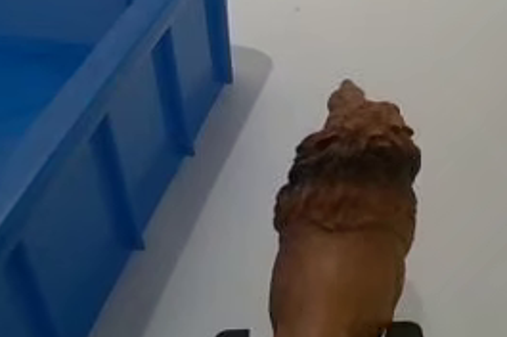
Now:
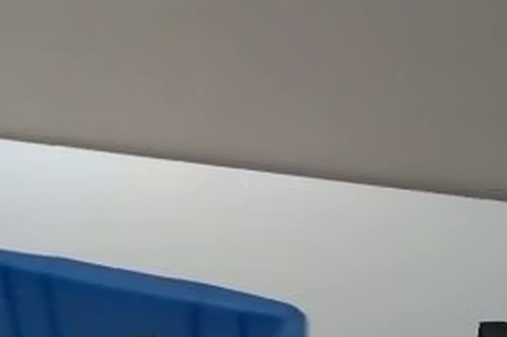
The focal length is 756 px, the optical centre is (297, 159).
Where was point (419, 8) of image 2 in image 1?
out of view
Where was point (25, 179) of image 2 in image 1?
out of view
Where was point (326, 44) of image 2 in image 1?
out of view
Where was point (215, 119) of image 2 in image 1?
out of view
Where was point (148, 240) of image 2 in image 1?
out of view
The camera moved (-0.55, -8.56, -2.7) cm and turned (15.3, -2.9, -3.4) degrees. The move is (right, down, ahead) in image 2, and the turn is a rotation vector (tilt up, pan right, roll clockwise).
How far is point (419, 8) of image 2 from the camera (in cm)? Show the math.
Match in image 1: out of view, so can't triangulate
Estimated depth ≈ 52.4 cm
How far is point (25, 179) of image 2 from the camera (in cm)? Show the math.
Match in image 1: out of view, so can't triangulate
Estimated depth ≈ 59.5 cm
